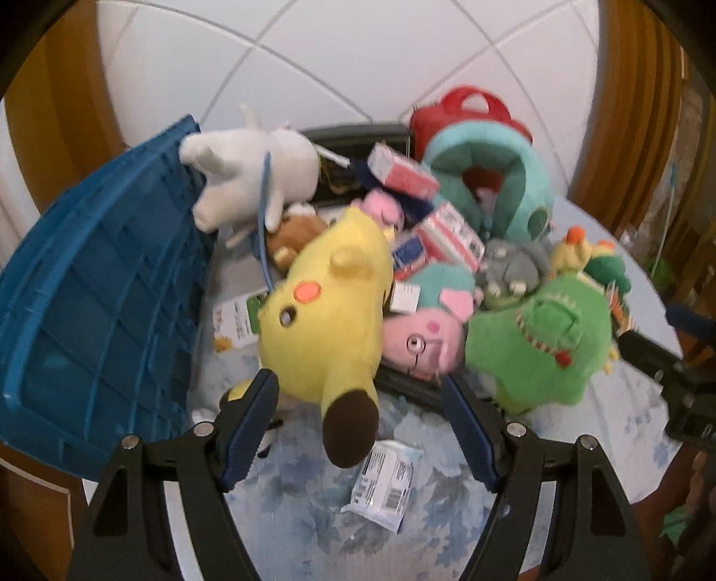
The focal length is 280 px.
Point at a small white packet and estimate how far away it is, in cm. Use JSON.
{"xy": [384, 484], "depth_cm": 24.8}
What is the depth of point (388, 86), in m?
0.522
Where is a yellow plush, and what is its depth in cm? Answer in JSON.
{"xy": [328, 308], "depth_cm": 23.4}
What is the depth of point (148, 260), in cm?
23.3
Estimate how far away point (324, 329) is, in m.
0.226
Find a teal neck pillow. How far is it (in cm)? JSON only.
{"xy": [505, 178], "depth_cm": 39.9}
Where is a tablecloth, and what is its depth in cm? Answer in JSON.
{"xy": [313, 514], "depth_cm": 24.8}
